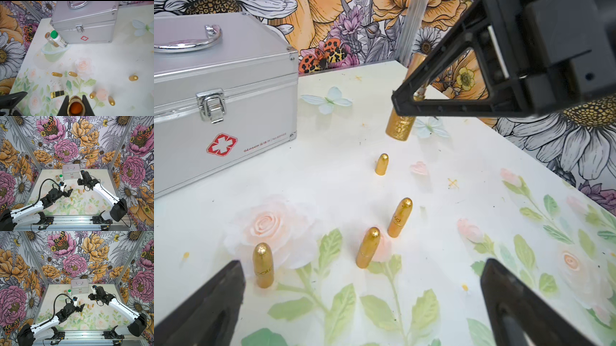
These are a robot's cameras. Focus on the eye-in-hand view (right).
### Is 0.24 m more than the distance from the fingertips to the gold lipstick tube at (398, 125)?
Yes.

